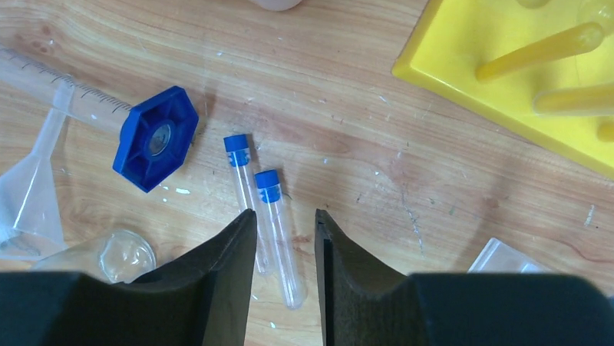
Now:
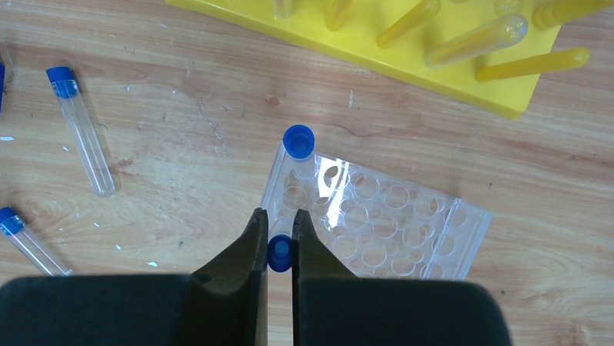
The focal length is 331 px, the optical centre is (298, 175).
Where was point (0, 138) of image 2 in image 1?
[176, 189]
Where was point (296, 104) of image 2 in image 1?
[518, 211]
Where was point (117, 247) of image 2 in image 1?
[272, 325]
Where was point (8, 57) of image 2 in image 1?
[205, 108]
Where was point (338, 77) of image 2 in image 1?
[580, 188]
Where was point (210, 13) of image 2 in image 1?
[444, 94]
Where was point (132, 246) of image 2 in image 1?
[288, 327]
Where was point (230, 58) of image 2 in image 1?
[452, 146]
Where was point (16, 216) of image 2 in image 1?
hidden
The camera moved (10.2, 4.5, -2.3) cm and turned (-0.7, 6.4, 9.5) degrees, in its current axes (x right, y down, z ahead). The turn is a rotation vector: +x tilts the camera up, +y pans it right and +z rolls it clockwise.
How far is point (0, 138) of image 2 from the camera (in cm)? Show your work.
Match in image 1: (176, 189)
Lens distortion: small
Without the rotation = (176, 189) rotated by (0.7, -6.4, -9.5) degrees = (136, 210)
Shift in x = 136 - 0 = 136 px
Pixels from centre = 136 - 298 = -162 px
Depth = (focal length · move right - pixels from centre · move ahead) / shift = (331 · 10.2 - (-162) · (-2.3)) / 136 = (3376.2 - 372.6) / 136 = 3003.6 / 136 = 22.1 cm
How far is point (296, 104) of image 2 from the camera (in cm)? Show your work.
Match in image 1: (518, 211)
Lens distortion: small
Without the rotation = (518, 211) rotated by (0.7, -6.4, -9.5) degrees = (471, 173)
Shift in x = 471 - 296 = 175 px
Pixels from centre = 471 - 298 = 173 px
Depth = (focal length · move right - pixels from centre · move ahead) / shift = (331 · 10.2 - 173 · (-2.3)) / 175 = (3376.2 - (-397.9)) / 175 = 3774.1 / 175 = 21.6 cm
